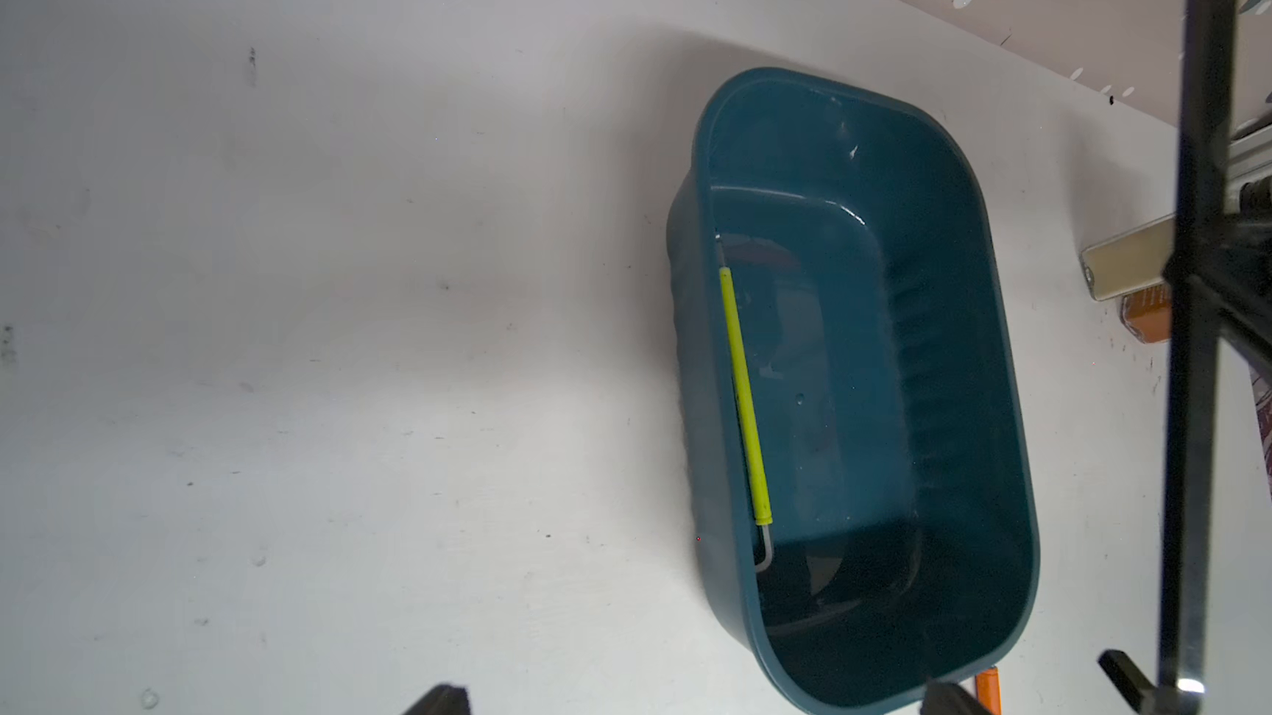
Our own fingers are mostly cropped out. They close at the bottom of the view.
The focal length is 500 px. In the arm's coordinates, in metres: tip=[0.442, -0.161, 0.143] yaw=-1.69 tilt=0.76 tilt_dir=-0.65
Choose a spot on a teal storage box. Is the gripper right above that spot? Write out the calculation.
Teal storage box: pixel (832, 185)
Where the gripper would land: (566, 600)
Error right in the picture ≈ 0.134 m
Error up in the picture ≈ 0.203 m
Picture right, in the arm's axes = (cos(yaw), sin(yaw)) = (cos(-1.69), sin(-1.69)) = (-0.119, -0.993)
Picture up, in the arm's axes = (-sin(yaw), cos(yaw)) = (0.993, -0.119)
Move = error right * picture right + error up * picture up = 0.134 * (-0.119, -0.993) + 0.203 * (0.993, -0.119) = (0.186, -0.157) m
Goal = tip + move = (0.442, -0.161) + (0.186, -0.157) = (0.628, -0.318) m
Length of the move = sqrt(0.186^2 + (-0.157)^2) = 0.243 m
Lined up (within 0.02 m)? 0.243 >= 0.02, so no
